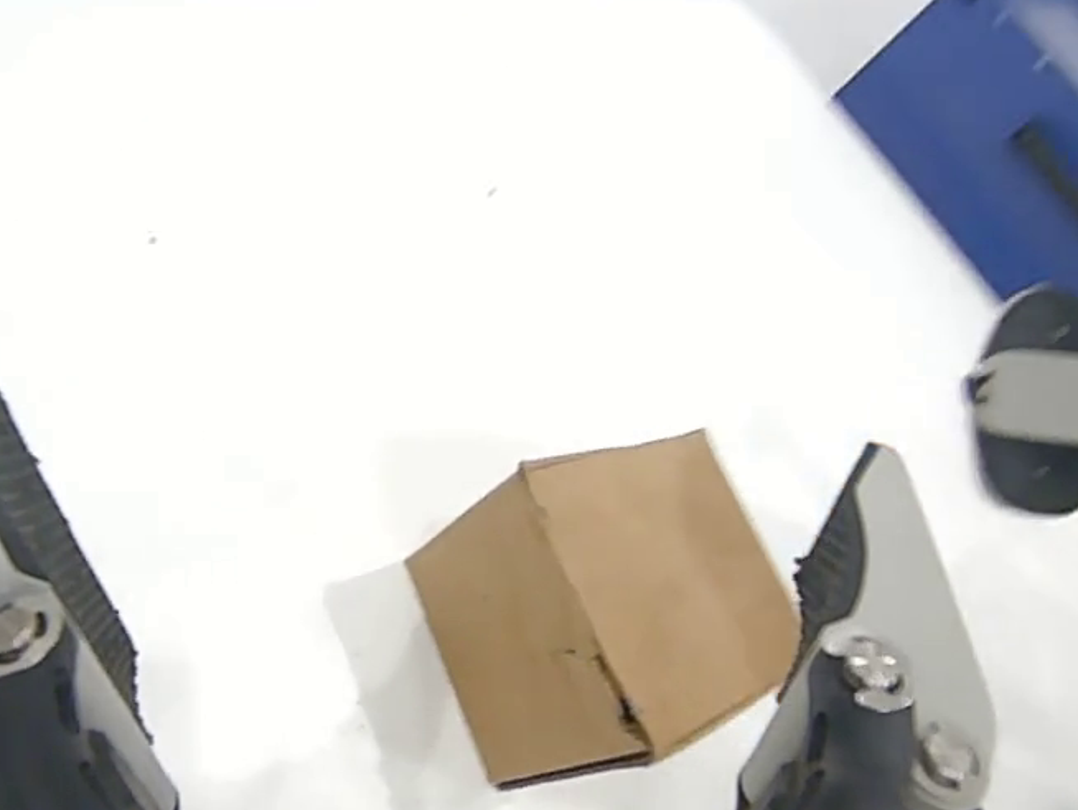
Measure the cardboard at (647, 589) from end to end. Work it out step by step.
Real span ≈ 10.8 cm
Endpoints: (447, 667), (761, 545)
Apparent span = √((761 - 447)² + (667 - 545)²) = 337 px
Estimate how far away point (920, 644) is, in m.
0.088
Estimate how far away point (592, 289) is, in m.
0.401
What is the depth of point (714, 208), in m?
0.496
